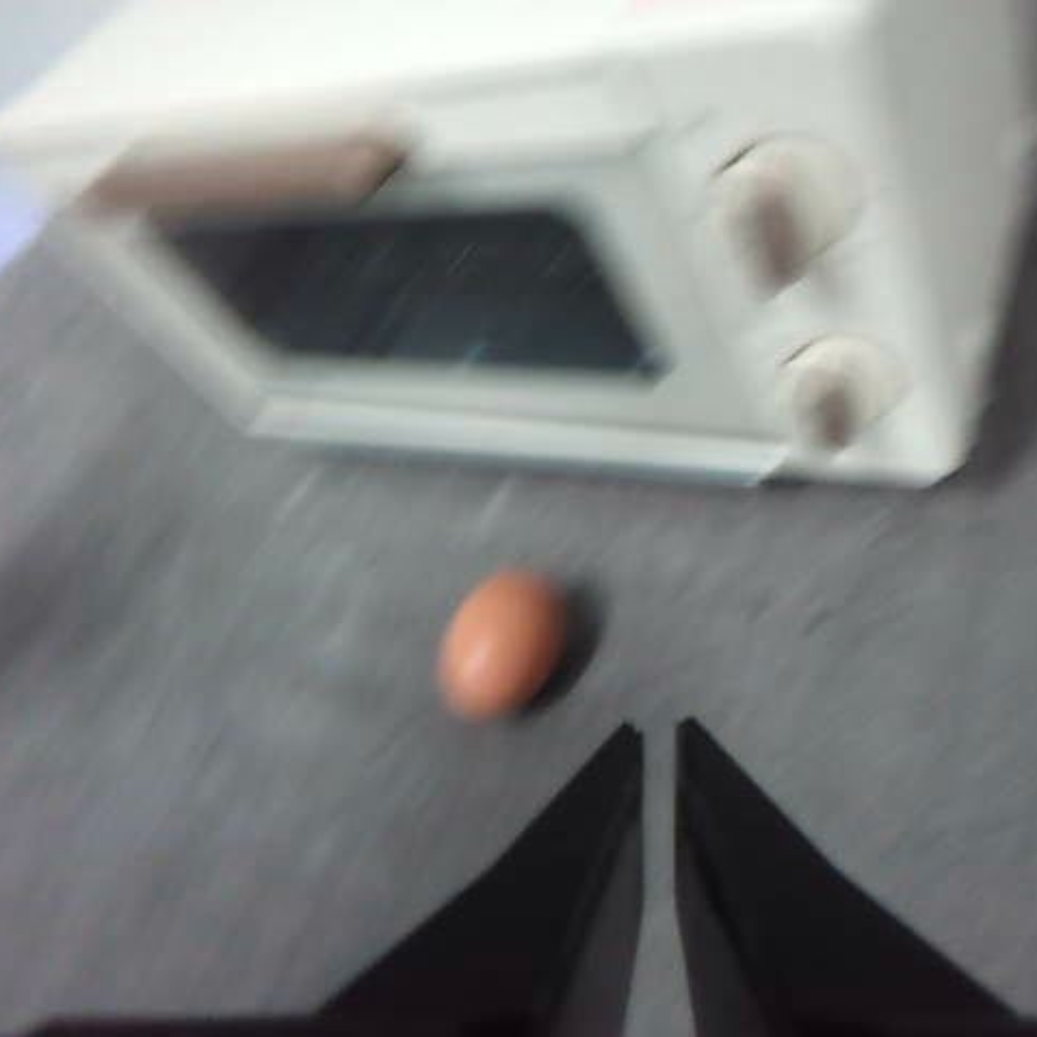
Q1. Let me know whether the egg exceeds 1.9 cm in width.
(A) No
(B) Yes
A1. (B)

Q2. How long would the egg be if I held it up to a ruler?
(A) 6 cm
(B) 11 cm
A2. (A)

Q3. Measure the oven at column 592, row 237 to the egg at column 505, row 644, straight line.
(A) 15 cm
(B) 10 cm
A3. (A)

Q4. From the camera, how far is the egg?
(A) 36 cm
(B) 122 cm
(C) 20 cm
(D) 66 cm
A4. (A)

